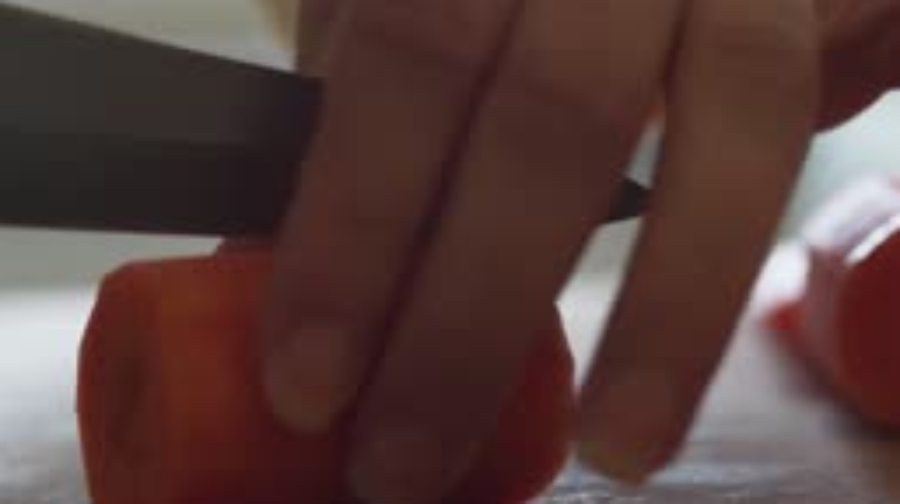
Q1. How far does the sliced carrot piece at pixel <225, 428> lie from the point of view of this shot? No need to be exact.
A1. 373 mm

